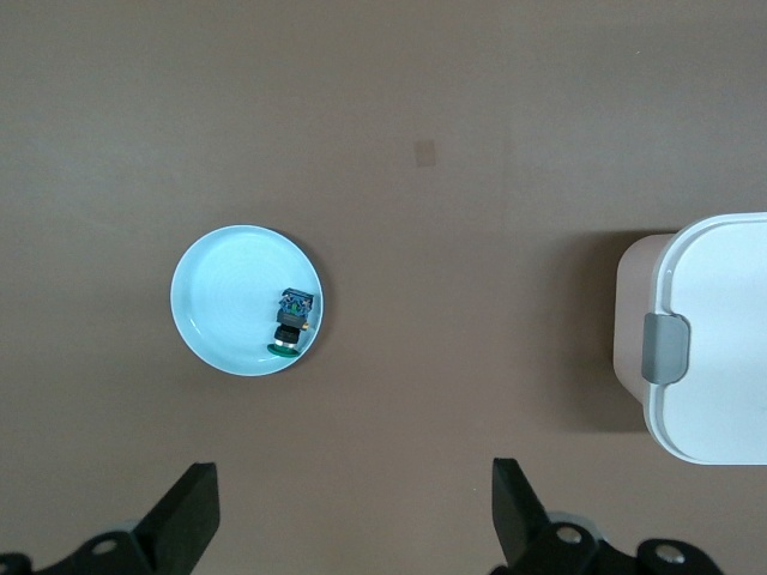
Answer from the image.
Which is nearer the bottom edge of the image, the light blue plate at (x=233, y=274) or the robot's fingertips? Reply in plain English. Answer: The robot's fingertips are closer to the bottom edge than the light blue plate at (x=233, y=274).
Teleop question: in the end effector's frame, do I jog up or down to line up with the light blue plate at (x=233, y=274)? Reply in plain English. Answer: The gripper should go up.
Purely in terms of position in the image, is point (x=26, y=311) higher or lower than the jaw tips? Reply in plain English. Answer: Point (x=26, y=311) is higher in the image.
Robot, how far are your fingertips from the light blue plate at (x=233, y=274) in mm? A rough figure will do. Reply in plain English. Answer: 446mm from the fingertips.
